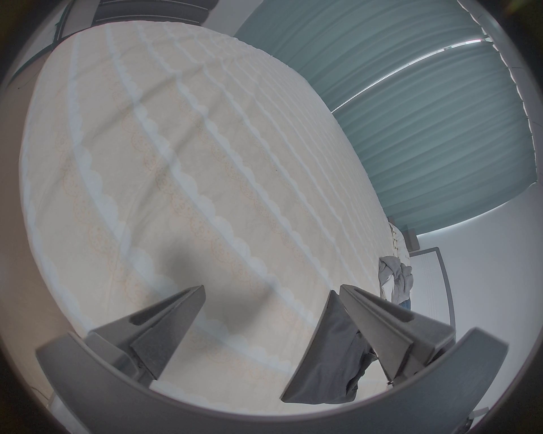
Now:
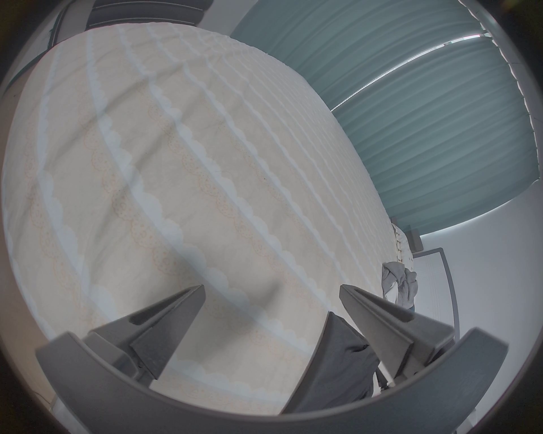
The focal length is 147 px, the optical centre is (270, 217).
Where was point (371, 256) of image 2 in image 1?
[368, 248]
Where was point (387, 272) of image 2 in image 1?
[383, 265]
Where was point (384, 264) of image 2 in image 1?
[381, 258]
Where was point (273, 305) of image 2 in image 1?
[285, 275]
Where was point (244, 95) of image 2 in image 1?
[256, 97]
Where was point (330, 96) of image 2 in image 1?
[331, 98]
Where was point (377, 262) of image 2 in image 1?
[373, 255]
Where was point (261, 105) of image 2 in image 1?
[270, 106]
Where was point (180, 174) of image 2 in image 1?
[211, 160]
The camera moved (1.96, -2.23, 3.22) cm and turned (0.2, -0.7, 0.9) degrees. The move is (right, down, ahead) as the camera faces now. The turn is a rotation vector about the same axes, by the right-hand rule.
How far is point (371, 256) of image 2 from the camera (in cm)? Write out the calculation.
Same point in image 1: (368, 248)
Lens distortion: too large to triangulate
Estimated depth ≈ 42.3 cm
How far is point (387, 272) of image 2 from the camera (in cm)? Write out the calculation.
Same point in image 1: (383, 265)
Lens distortion: too large to triangulate
Estimated depth ≈ 47.7 cm
